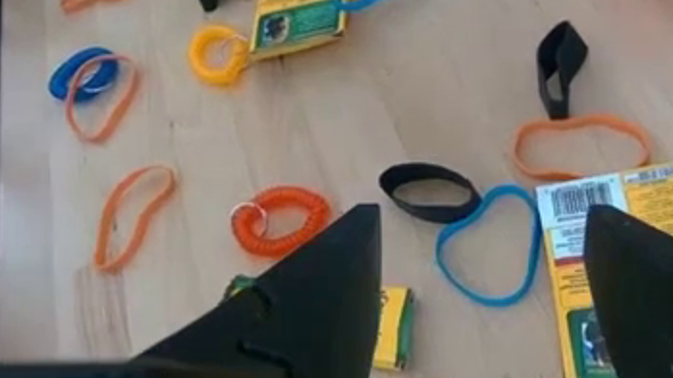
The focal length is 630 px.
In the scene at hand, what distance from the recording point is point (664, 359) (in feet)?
0.251

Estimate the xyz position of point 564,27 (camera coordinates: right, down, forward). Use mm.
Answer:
(128, -91, 333)

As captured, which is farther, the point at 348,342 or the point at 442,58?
the point at 442,58

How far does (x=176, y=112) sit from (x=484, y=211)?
0.236 metres

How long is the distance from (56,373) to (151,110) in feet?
1.462

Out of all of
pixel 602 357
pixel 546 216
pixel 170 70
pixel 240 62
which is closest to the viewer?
pixel 602 357

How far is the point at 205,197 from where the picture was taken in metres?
0.410

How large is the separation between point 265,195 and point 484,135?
0.135 metres

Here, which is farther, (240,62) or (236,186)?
(240,62)

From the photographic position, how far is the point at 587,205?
294 mm

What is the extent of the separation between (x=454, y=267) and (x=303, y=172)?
0.114 meters

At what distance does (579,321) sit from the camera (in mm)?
274

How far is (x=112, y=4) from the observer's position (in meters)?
0.539

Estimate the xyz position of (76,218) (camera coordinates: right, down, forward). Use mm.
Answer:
(-169, 18, 448)

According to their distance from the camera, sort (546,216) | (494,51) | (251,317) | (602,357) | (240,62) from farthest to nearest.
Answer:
(240,62), (494,51), (546,216), (602,357), (251,317)

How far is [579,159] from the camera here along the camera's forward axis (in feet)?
1.037

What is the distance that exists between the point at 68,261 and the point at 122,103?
11.6cm

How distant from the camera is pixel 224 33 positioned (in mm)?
459

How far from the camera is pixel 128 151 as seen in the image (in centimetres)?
45.5

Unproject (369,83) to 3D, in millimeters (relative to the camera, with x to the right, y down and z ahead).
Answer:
(21, -67, 395)

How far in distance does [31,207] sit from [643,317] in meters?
0.461

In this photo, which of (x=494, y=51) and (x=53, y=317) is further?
(x=53, y=317)

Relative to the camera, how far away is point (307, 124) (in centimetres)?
40.1
